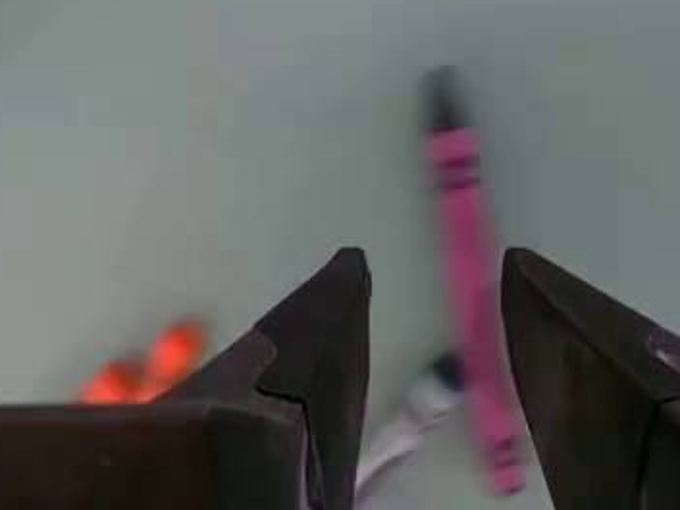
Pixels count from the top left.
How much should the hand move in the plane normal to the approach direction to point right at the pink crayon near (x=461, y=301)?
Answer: Right by 0.4 in, down by 0.9 in
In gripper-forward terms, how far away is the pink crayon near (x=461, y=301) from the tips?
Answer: 1.1 in
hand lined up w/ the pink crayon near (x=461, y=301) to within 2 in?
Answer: Yes
